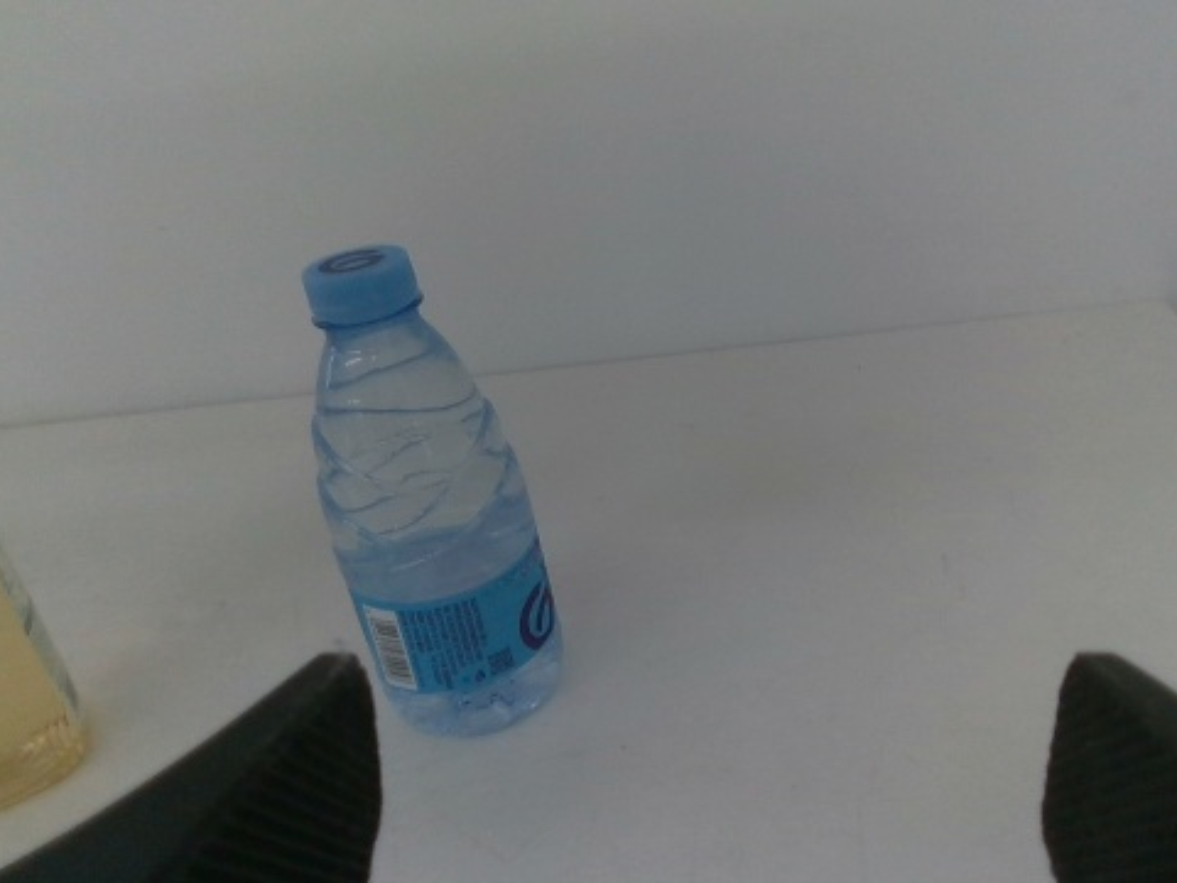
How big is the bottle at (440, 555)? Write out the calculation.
Actual size ≈ 16.7 cm
Opposite edges: (351, 250), (492, 730)
Apparent size = √((492 - 351)² + (730 - 250)²) = 500 px
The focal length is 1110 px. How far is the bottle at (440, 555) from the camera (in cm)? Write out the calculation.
Depth = focal length · actual size / apparent size = 1110 · 16.7 / 500 = 37.1 cm
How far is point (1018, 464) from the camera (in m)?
0.498
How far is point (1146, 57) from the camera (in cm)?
55.2
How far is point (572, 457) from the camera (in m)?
0.556
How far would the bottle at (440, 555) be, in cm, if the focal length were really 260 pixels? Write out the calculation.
Depth = focal length · actual size / apparent size = 260 · 16.7 / 500 = 8.7 cm
